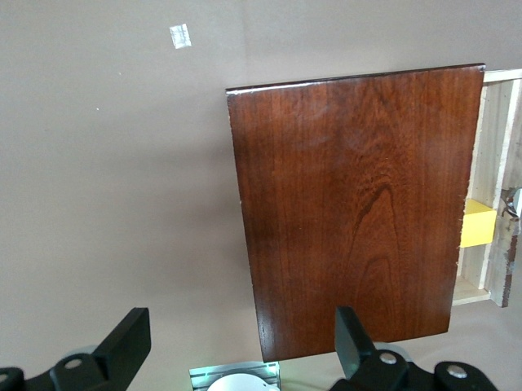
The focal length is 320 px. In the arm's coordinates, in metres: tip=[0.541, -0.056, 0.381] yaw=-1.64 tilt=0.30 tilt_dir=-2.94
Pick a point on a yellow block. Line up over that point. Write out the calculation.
Yellow block: pixel (479, 216)
Spot straight below the gripper: (238, 196)
Offset right in the image ≈ 0.315 m
Offset up in the image ≈ -0.062 m
Image right, in the arm's axes = (cos(yaw), sin(yaw)) = (cos(-1.64), sin(-1.64)) = (-0.069, -0.998)
Image up, in the arm's axes = (-sin(yaw), cos(yaw)) = (0.998, -0.069)
Move = offset right × image right + offset up × image up = 0.315 × (-0.069, -0.998) + (-0.062) × (0.998, -0.069) = (-0.084, -0.310) m
Target = tip + move = (0.541, -0.056) + (-0.084, -0.310) = (0.457, -0.366) m
Length of the move = √((-0.084)² + (-0.310)²) = 0.321 m
Lined up before the move (within 0.02 m)? 0.321 ≥ 0.02, so no
